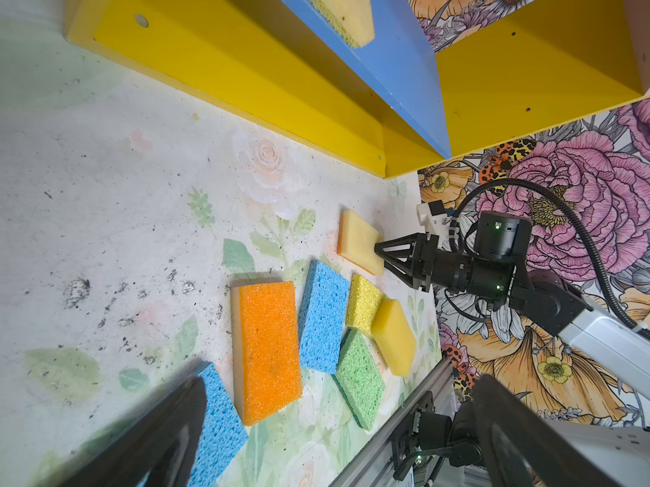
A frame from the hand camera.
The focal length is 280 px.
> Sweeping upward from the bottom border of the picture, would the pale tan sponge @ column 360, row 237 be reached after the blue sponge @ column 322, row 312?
yes
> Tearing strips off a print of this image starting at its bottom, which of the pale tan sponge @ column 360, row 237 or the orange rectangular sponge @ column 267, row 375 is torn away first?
the orange rectangular sponge
